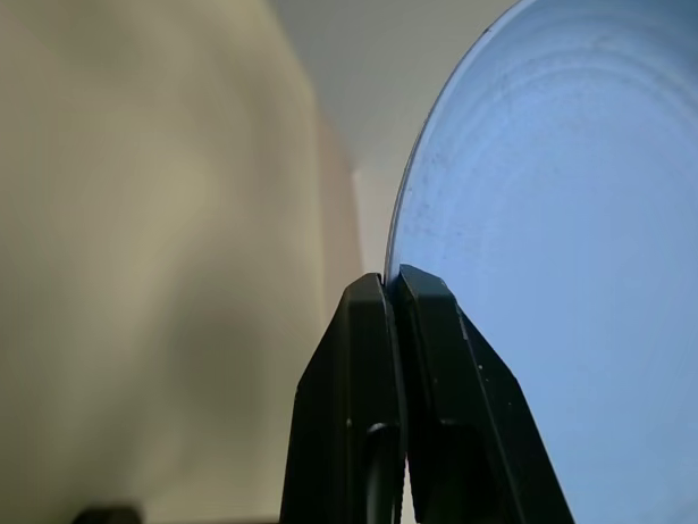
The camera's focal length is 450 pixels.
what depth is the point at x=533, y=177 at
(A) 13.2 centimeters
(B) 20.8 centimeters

A

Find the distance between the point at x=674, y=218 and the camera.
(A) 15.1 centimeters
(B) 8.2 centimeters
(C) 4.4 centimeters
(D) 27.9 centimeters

A

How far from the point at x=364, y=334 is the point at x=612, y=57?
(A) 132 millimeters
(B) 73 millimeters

A

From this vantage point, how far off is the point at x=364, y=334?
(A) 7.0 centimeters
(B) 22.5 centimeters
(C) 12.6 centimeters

A

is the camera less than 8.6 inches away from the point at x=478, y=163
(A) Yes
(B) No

A

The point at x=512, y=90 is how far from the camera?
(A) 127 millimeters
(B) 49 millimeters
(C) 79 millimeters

A

